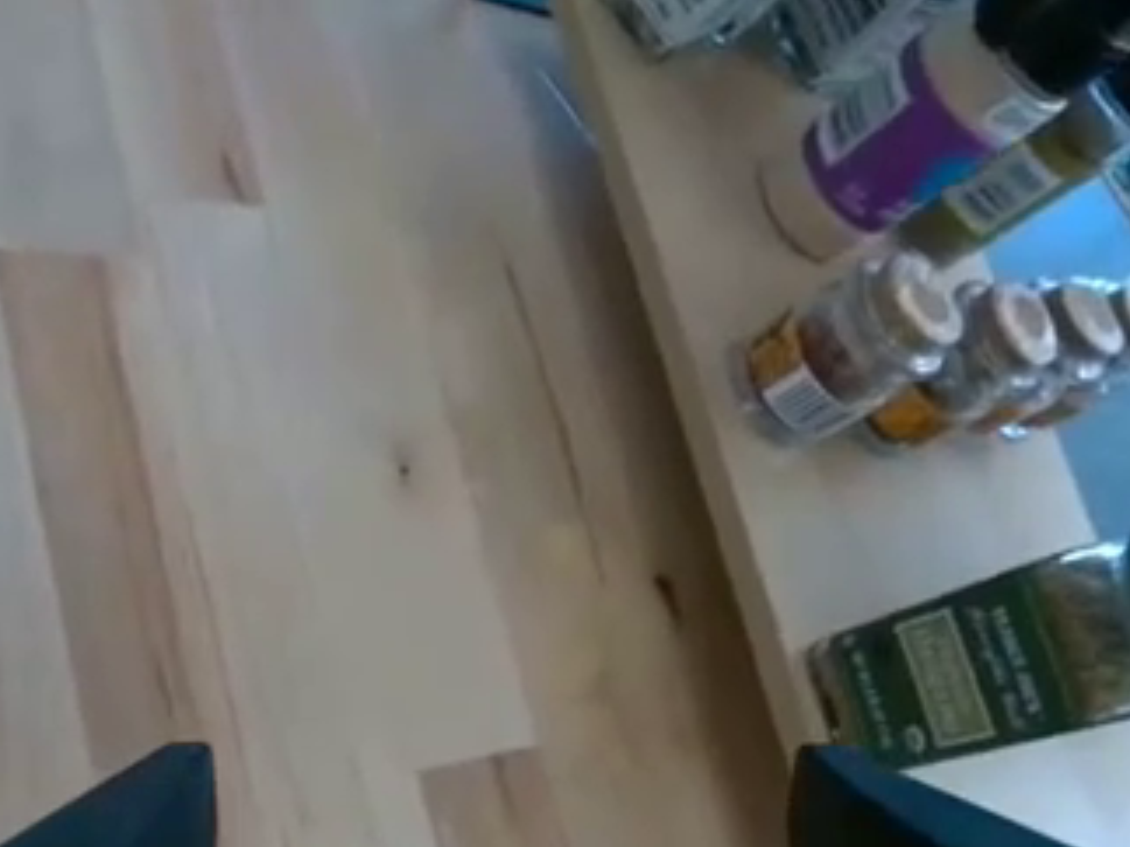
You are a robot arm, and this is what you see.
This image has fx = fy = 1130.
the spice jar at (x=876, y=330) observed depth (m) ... 0.324
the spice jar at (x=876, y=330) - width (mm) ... 36
